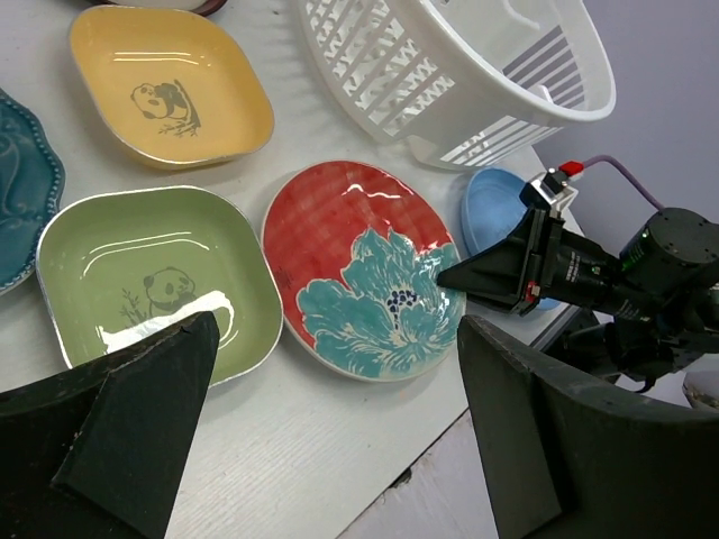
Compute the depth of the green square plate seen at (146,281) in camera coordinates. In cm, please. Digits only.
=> 31.4
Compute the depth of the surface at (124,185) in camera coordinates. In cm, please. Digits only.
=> 33.2
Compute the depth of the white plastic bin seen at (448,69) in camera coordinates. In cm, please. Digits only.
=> 38.2
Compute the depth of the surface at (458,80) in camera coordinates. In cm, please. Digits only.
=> 38.7
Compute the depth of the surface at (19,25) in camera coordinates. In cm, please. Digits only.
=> 33.0
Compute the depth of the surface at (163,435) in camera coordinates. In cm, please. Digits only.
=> 11.0
